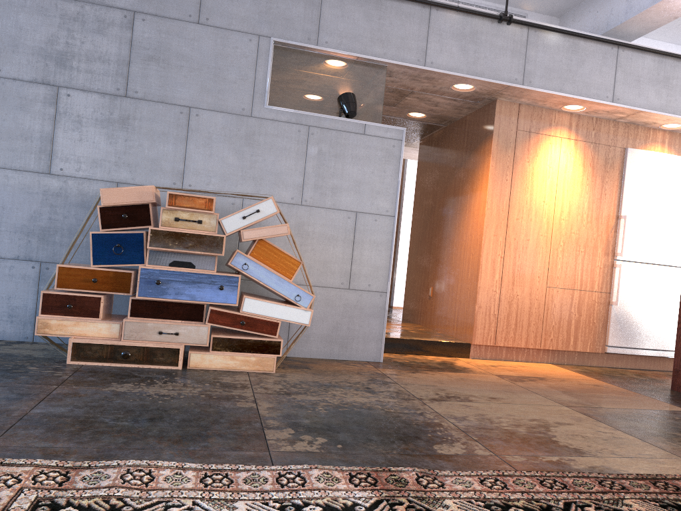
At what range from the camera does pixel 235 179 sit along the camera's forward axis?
16.4 ft

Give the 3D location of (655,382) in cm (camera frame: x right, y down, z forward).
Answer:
(286, 112, 581)

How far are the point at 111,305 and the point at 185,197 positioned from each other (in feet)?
3.59

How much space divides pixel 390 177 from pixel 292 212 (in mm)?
954

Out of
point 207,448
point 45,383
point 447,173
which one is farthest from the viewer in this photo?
point 447,173

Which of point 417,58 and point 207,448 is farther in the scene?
point 417,58

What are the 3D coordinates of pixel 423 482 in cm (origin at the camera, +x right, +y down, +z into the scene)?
(23, 85, 233)

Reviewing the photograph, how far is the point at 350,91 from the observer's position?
534cm

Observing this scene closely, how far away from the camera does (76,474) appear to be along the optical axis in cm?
208

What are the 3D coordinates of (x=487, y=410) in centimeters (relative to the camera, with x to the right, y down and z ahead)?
(80, 92, 384)

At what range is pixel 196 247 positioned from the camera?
419cm

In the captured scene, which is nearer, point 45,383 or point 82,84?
point 45,383

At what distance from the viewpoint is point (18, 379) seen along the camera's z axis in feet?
11.2

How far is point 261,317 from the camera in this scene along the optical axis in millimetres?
4355

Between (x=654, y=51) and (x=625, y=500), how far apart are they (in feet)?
16.5

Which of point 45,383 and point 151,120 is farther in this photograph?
point 151,120

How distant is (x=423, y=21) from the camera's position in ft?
17.6

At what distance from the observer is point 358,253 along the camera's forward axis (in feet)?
17.3

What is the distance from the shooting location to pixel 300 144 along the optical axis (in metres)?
5.13

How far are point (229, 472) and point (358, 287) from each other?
10.4 ft

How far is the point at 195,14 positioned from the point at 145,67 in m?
0.62

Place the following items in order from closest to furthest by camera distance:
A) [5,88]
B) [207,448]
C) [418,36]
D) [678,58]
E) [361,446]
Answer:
1. [207,448]
2. [361,446]
3. [5,88]
4. [418,36]
5. [678,58]

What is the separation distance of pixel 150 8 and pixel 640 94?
4.70 m
